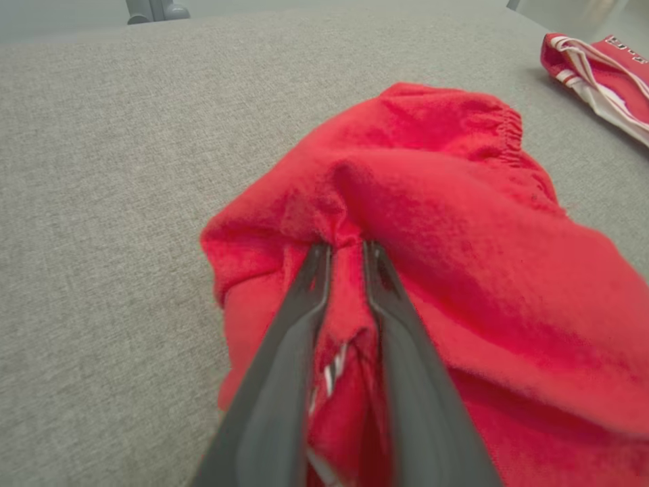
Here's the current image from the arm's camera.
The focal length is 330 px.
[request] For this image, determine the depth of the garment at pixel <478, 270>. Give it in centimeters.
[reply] ~9.3 cm
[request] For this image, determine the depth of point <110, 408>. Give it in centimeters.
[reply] ~11.3 cm
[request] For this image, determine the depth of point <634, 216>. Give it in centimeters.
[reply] ~23.1 cm
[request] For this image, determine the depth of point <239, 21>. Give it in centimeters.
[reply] ~27.3 cm
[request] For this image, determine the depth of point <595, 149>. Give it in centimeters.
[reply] ~26.8 cm
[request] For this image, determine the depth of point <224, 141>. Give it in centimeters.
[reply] ~18.7 cm
